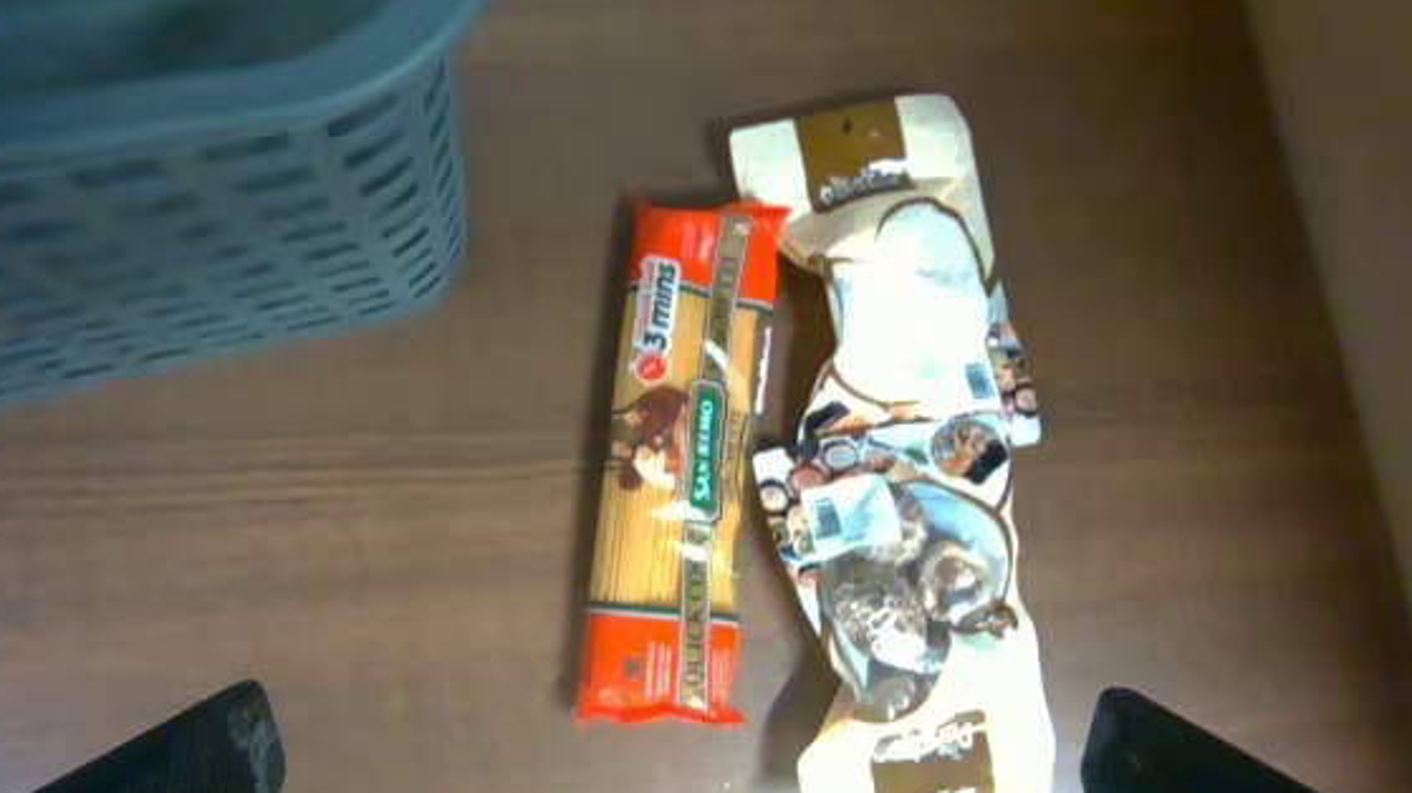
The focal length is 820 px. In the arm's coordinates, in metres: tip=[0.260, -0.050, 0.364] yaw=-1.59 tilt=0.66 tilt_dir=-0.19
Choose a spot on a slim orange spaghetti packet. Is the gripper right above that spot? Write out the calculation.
Slim orange spaghetti packet: pixel (700, 299)
Spot straight below the gripper: (603, 637)
Error right in the picture ≈ 0.050 m
Error up in the picture ≈ 0.187 m
Picture right, in the arm's axes = (cos(yaw), sin(yaw)) = (cos(-1.59), sin(-1.59)) = (-0.019, -1.000)
Picture up, in the arm's axes = (-sin(yaw), cos(yaw)) = (1.000, -0.019)
Move = error right × picture right + error up × picture up = 0.050 × (-0.019, -1.000) + 0.187 × (1.000, -0.019) = (0.186, -0.054) m
Goal = tip + move = (0.260, -0.050) + (0.186, -0.054) = (0.446, -0.104) m
Length of the move = √(0.186² + (-0.054)²) = 0.194 m
Lined up (within 0.02 m)? 0.194 ≥ 0.02, so no
